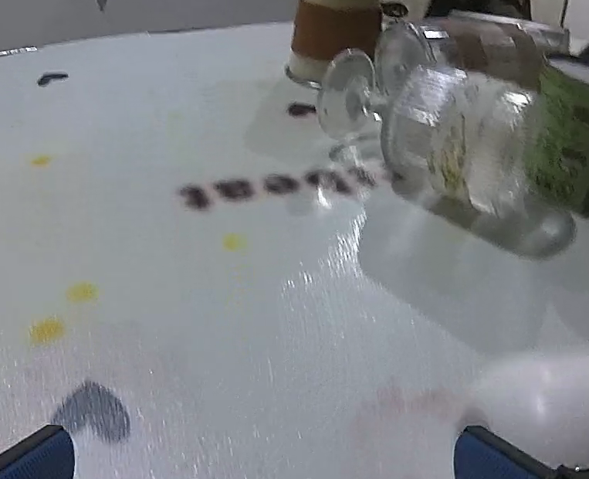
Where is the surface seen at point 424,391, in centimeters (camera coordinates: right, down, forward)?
(4.8, 5.5, 20.4)

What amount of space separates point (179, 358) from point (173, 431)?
0.034 metres

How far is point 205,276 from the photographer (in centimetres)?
24.9

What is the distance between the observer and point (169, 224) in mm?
280

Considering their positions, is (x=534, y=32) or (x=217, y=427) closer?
(x=217, y=427)

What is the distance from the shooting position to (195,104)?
405 mm

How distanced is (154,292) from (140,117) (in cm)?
18.5

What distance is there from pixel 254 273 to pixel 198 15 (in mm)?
1020

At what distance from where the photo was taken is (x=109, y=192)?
30.2 cm

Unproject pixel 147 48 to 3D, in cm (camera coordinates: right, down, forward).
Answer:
(-13.8, -18.5, 51.8)

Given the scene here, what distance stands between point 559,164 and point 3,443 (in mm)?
318

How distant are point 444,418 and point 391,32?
11.38 inches

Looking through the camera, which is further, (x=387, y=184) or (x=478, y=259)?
(x=387, y=184)

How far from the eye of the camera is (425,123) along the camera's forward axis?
28.7 centimetres

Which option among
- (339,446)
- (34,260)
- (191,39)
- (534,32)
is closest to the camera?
(339,446)

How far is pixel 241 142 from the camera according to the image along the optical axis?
0.358m

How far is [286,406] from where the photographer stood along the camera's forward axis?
0.194 meters

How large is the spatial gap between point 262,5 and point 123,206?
1.003 m

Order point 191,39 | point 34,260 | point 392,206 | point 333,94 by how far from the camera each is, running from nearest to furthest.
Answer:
point 34,260 → point 392,206 → point 333,94 → point 191,39

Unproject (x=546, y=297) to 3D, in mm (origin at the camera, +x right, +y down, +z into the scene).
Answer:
(120, 25, 256)

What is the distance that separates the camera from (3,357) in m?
0.199

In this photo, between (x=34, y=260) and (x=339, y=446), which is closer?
(x=339, y=446)

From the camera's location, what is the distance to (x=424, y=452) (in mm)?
182
